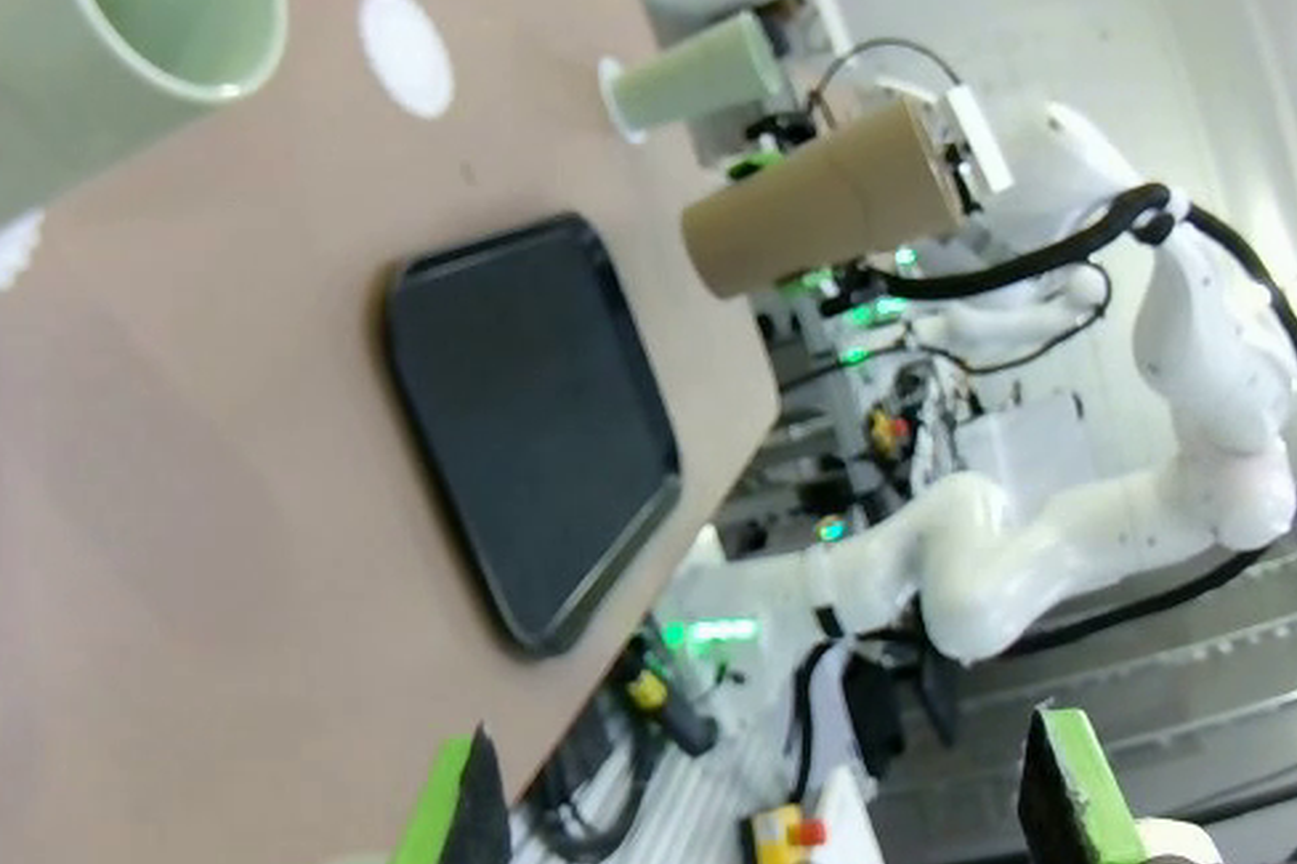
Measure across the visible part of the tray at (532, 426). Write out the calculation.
True span ≈ 25.9 cm
Opposite edges: (472, 243), (604, 594)
Span in the image = sqrt((604 - 472)^2 + (594 - 243)^2) = 375 px
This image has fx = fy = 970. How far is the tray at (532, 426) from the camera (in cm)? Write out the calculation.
Distance = focal length * true span / span in the image = 970 * 25.9 / 375 = 67.0 cm
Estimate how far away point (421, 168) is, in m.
0.604
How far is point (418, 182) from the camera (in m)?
0.595
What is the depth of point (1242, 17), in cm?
382.2
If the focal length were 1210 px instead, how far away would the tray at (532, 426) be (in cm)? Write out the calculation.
Distance = focal length * true span / span in the image = 1210 * 25.9 / 375 = 83.6 cm
